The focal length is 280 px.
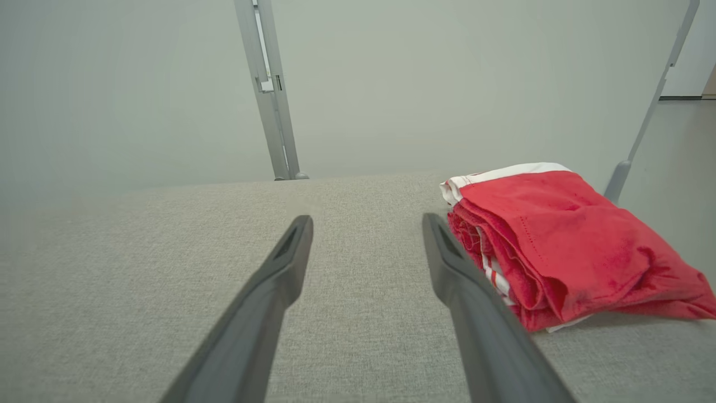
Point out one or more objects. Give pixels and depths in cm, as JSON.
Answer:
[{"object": "garment", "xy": [565, 241], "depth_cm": 21.8}]

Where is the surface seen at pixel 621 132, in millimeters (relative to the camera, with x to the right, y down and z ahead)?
(710, -185, 725)

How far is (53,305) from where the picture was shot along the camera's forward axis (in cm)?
24.5

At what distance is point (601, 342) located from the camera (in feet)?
0.658

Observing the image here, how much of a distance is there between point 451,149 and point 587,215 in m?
0.544

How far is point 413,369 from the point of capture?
0.190 metres

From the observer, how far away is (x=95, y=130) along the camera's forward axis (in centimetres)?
72.1

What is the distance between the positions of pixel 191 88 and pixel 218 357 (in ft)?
2.578

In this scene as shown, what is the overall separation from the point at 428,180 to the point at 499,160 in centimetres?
44.1

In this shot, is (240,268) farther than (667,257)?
Yes

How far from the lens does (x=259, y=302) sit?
7.1 cm

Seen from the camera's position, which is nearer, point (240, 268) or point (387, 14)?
point (240, 268)

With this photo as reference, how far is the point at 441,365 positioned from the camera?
19.1 cm

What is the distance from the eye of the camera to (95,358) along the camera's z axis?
0.661ft

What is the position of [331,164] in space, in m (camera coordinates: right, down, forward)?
(-0.075, -0.101, 0.786)

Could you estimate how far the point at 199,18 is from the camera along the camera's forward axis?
596 mm

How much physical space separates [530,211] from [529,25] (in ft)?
1.999

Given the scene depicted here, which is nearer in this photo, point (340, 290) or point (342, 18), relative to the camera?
point (340, 290)
